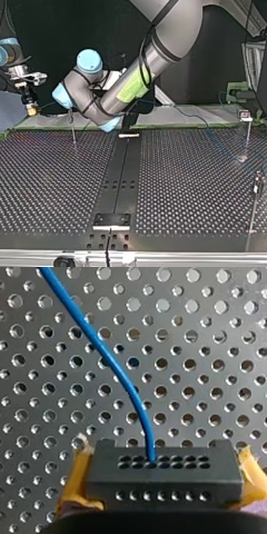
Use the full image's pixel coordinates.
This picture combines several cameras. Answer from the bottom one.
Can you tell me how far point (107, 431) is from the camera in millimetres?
314

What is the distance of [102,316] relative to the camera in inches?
11.60

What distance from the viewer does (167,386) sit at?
304 mm

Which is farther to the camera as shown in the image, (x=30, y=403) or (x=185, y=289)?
(x=30, y=403)

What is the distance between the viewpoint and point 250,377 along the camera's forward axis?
299 mm

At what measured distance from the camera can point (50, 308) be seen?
0.295m

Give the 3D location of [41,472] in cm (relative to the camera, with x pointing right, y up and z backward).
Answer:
(-6.8, -5.4, -32.3)

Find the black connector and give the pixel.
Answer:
[165, 470]

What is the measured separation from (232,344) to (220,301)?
3.0 cm

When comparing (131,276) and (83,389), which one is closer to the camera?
(131,276)

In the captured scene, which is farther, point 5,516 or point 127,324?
point 5,516

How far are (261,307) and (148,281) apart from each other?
0.079m

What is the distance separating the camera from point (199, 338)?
29.5 centimetres

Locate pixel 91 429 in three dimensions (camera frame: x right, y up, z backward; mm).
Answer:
(-31, -22, -317)

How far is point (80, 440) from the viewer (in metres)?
0.318

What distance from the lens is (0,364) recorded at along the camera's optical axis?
30.6 centimetres

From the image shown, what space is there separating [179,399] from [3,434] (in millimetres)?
131

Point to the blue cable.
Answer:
(94, 342)

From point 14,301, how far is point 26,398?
0.067m
